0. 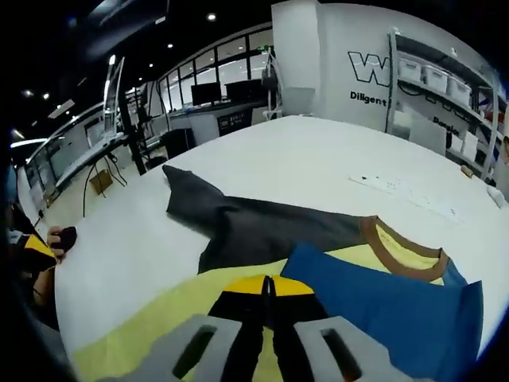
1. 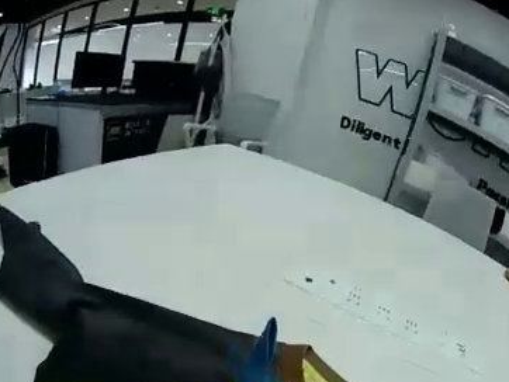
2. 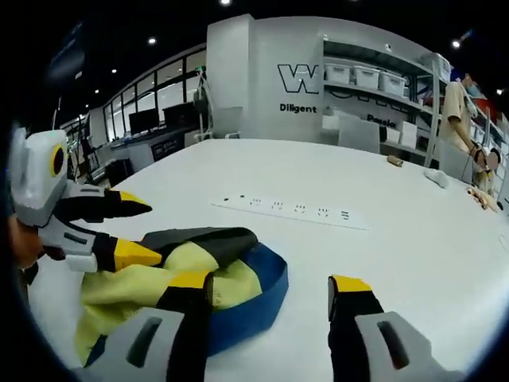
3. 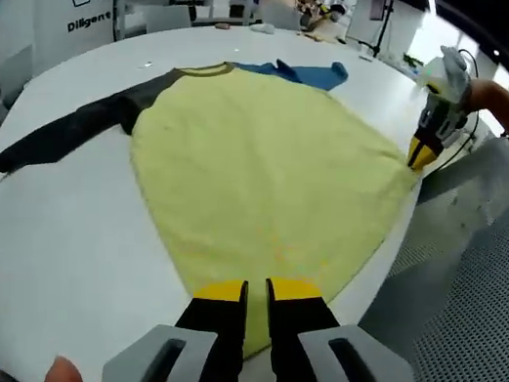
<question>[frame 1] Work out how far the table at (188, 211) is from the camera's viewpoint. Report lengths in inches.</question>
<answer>17.6</answer>
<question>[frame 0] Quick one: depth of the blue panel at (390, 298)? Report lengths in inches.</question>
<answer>4.0</answer>
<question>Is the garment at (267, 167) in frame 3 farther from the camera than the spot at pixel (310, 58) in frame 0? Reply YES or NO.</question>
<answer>NO.</answer>
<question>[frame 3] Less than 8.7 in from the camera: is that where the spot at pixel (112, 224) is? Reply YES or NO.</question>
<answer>YES.</answer>
